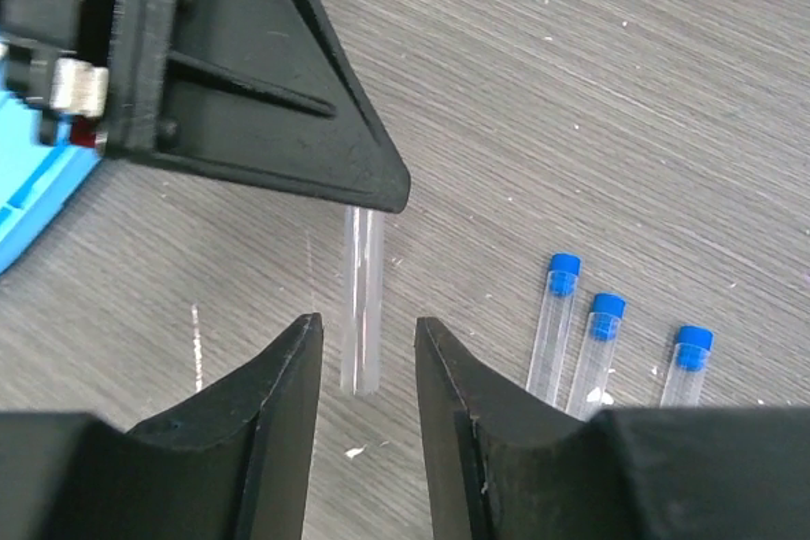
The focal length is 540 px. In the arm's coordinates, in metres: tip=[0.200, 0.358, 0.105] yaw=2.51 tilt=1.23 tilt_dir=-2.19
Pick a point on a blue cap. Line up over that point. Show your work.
Blue cap: at (694, 340)
Where the gripper would land: (379, 376)
Gap right in the picture ≈ 0.132 m
Gap up in the picture ≈ 0.012 m
Picture right, in the arm's axes = (cos(yaw), sin(yaw)) = (cos(2.51), sin(2.51)) = (-0.807, 0.590)
Picture up, in the arm's axes = (-sin(yaw), cos(yaw)) = (-0.590, -0.807)
Move = gap right × picture right + gap up × picture up = 0.132 × (-0.807, 0.590) + 0.012 × (-0.590, -0.807) = (-0.114, 0.068) m
New position = tip + move = (0.200, 0.358) + (-0.114, 0.068) = (0.086, 0.426) m
Distance to move = √((-0.114)² + 0.068²) = 0.133 m
Lined up before the move (within 0.02 m)? 0.133 ≥ 0.02, so no
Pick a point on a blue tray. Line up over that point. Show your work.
Blue tray: at (8, 182)
Where the gripper would land: (379, 376)
Gap right in the picture ≈ -0.180 m
Gap up in the picture ≈ 0.092 m
Picture right, in the arm's axes = (cos(yaw), sin(yaw)) = (cos(2.51), sin(2.51)) = (-0.807, 0.590)
Picture up, in the arm's axes = (-sin(yaw), cos(yaw)) = (-0.590, -0.807)
Move = gap right × picture right + gap up × picture up = -0.180 × (-0.807, 0.590) + 0.092 × (-0.590, -0.807) = (0.091, -0.180) m
New position = tip + move = (0.200, 0.358) + (0.091, -0.180) = (0.291, 0.178) m
Distance to move = √(0.091² + (-0.180)²) = 0.202 m
Lined up before the move (within 0.02 m)? 0.202 ≥ 0.02, so no
